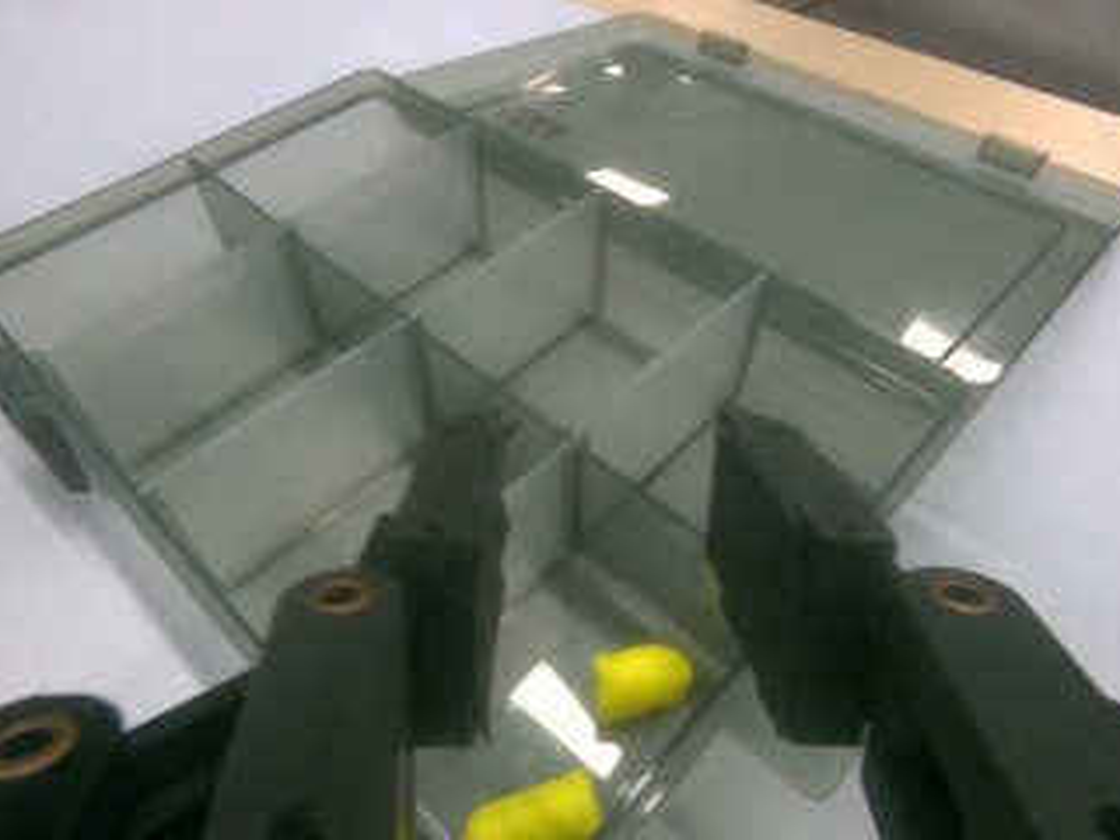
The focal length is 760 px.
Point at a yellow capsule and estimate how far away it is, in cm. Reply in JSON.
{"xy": [642, 673], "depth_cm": 14.6}
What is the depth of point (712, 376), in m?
0.180
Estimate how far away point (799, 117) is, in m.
0.283
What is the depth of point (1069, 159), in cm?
30.2
